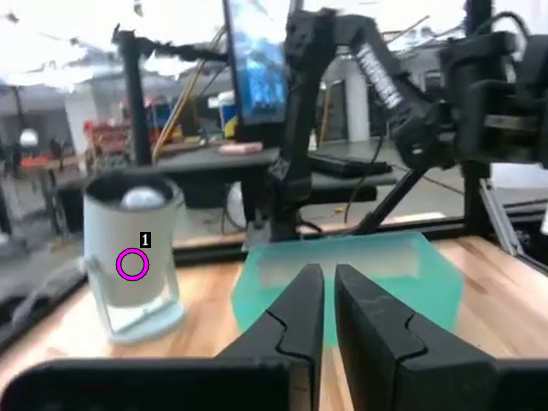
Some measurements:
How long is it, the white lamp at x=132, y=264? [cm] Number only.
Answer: 26.1
